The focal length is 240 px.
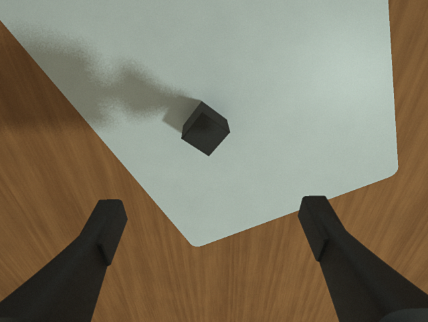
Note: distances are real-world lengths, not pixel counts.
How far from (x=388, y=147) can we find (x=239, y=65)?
0.157 meters

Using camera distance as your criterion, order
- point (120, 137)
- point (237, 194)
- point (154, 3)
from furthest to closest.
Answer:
point (237, 194), point (120, 137), point (154, 3)

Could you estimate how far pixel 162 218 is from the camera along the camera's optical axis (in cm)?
24.6

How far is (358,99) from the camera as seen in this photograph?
0.614 ft

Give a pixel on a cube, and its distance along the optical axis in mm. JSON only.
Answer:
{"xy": [205, 129], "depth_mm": 166}

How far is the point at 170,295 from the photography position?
1.070 ft

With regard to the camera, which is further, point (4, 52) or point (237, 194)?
point (237, 194)

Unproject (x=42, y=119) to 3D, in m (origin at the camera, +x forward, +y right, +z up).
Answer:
(0.183, -0.133, 0.032)

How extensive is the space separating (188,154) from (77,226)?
0.481 ft

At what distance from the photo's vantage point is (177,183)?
0.729 ft

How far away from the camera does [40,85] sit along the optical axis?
6.67 inches

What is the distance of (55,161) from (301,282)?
1.089 feet

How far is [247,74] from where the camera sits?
0.172m

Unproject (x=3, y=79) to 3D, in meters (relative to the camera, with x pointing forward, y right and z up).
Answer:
(0.166, -0.149, 0.057)

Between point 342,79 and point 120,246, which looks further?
point 120,246

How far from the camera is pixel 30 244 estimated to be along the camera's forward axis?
25.7 centimetres

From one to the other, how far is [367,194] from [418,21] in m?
0.154

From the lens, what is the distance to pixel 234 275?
0.308 meters
